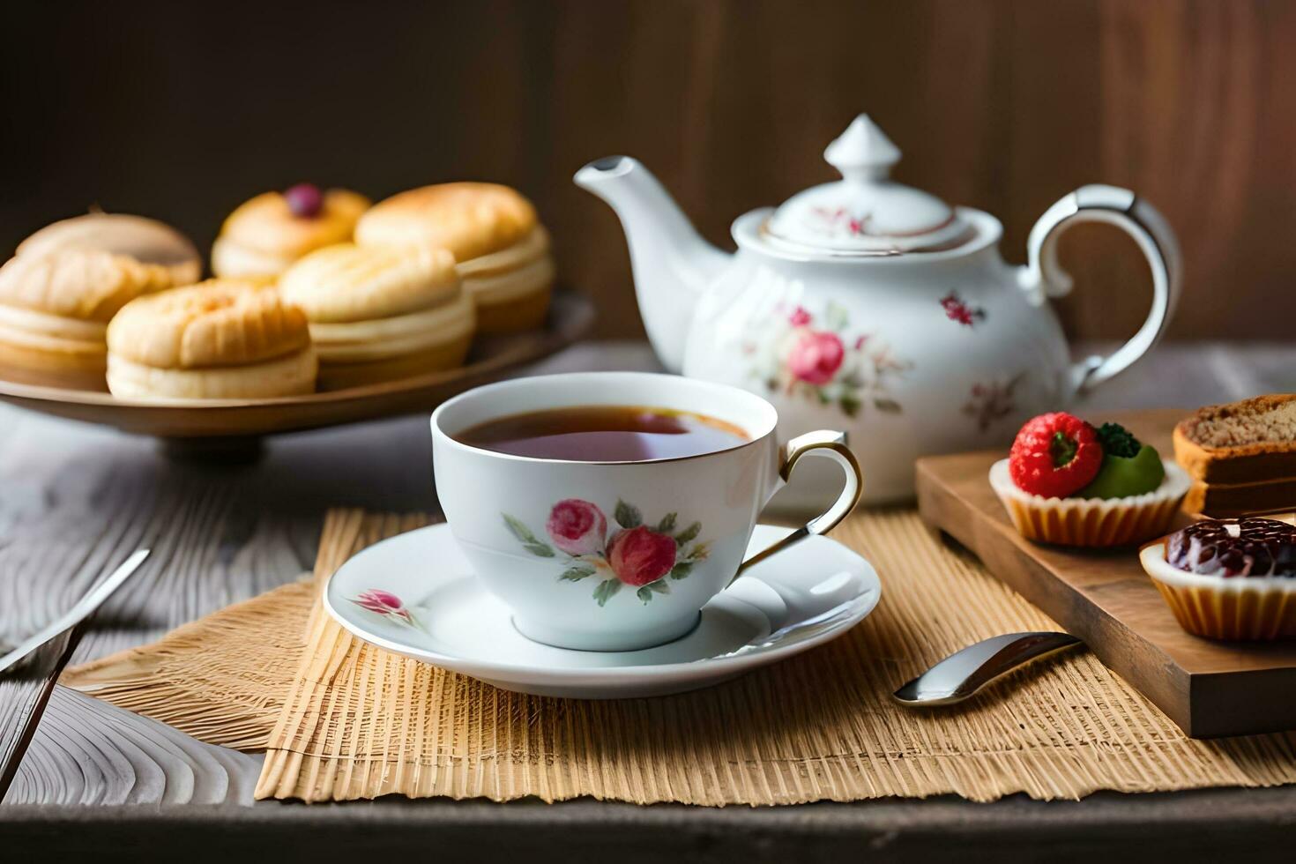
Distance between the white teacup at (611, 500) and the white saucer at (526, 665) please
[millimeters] 52mm.
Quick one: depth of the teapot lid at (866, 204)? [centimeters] 76.0cm.
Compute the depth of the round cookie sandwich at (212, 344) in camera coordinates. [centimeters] 75.0cm.
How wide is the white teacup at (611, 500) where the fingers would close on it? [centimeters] 7.9cm.
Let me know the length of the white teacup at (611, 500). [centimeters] 11.8cm.
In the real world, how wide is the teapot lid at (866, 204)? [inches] 2.7in.
